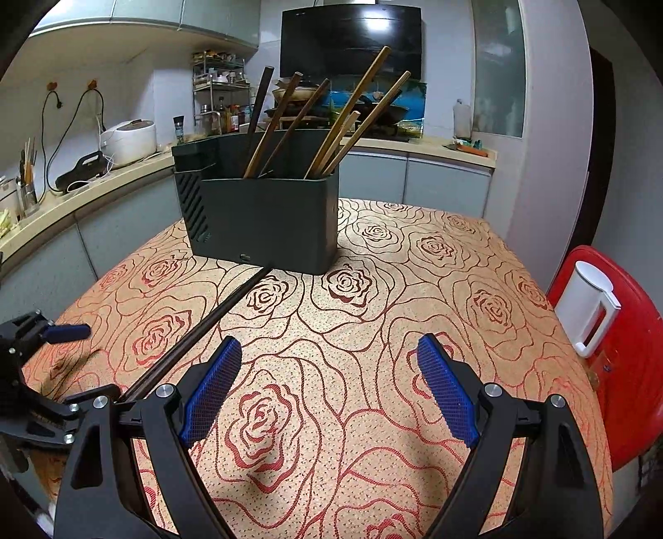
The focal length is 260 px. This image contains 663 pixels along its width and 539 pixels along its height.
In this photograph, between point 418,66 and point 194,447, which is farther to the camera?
point 418,66

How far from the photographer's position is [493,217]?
0.874m

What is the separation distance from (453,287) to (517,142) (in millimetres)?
782

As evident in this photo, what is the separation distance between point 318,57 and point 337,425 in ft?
5.523

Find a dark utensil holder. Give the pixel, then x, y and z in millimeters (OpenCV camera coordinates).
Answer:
(265, 220), at (-72, -58, 280)

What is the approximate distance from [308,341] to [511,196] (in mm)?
893

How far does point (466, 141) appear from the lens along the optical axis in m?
1.178

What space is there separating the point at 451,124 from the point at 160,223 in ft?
5.329

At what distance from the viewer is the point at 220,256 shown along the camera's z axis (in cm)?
33.1

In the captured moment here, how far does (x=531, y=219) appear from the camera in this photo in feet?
2.244

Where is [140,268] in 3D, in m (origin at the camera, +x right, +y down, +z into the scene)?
(-0.288, -0.006, 0.312)

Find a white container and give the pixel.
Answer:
(589, 307)

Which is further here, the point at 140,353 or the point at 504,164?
the point at 504,164

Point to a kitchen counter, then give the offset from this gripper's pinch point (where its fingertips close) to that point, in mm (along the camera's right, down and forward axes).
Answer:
(414, 145), offset (356, -563, 801)

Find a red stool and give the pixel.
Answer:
(630, 353)

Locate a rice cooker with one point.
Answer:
[129, 141]

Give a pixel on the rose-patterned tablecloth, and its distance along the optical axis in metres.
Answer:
(373,290), 0.281 metres

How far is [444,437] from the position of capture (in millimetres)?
138

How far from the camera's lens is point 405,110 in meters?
1.047

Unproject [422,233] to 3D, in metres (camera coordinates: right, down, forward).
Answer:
(0.159, -0.065, 0.413)

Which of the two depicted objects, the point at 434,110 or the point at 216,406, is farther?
the point at 434,110

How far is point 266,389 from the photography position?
17.5 centimetres

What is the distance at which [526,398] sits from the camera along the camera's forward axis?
150 millimetres
